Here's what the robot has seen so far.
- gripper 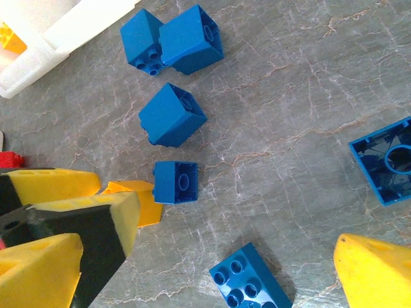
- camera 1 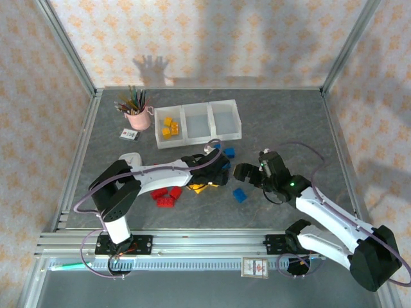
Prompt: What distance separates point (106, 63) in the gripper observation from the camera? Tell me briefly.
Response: I'd estimate 284 millimetres.

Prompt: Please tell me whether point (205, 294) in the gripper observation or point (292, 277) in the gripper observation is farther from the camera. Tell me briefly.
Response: Looks like point (205, 294) in the gripper observation.

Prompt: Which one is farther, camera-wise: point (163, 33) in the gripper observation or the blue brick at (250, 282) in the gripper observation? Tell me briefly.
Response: point (163, 33) in the gripper observation

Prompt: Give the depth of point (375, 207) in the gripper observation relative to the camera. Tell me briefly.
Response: About 146 millimetres.

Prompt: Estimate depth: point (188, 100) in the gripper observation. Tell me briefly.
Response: Estimated at 208 millimetres.

